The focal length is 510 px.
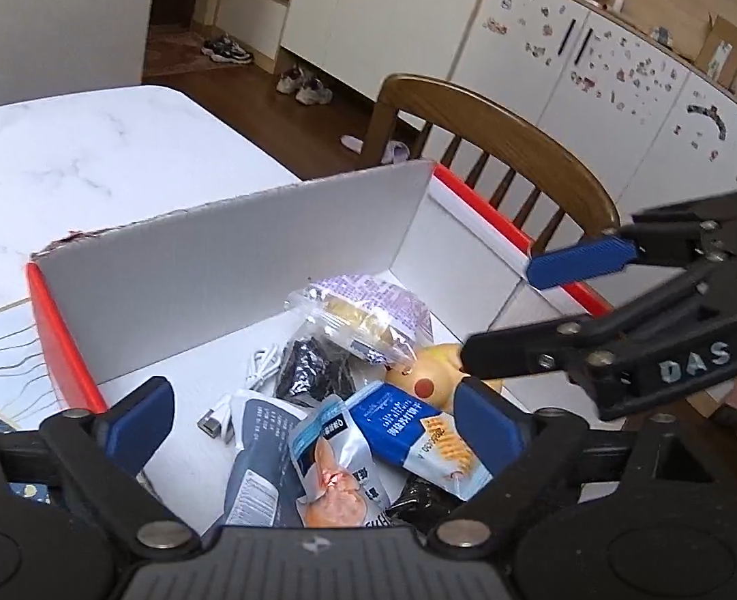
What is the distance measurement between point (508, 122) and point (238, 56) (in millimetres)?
2184

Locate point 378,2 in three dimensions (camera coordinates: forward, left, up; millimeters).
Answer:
(1937, -68, 1275)

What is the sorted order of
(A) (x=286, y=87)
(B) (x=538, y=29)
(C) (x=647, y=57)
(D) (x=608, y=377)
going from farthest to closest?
(A) (x=286, y=87), (B) (x=538, y=29), (C) (x=647, y=57), (D) (x=608, y=377)

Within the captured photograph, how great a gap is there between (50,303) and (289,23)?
2.559 meters

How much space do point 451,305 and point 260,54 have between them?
2.620m

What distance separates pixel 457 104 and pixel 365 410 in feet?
2.113

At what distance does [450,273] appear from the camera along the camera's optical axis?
38.1cm

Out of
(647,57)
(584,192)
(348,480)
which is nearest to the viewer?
(348,480)

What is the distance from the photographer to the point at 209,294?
28.4 cm

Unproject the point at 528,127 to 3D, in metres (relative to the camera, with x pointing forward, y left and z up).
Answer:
(0.754, -0.260, 0.269)

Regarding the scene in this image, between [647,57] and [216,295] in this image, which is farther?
[647,57]

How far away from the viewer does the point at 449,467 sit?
0.252 metres

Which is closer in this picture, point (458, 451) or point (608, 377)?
point (608, 377)

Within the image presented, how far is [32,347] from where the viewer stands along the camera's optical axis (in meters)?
0.264

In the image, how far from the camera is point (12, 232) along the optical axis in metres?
0.316

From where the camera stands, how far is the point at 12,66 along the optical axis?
0.860 metres

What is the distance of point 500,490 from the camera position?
0.240 ft

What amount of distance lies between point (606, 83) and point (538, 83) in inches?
10.37

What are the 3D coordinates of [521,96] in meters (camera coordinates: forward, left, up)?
(1.731, -0.586, 0.739)

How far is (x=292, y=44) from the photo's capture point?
7.687ft

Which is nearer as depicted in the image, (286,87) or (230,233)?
(230,233)

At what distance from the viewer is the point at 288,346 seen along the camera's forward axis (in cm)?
31.2

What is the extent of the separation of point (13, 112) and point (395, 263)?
0.423 m
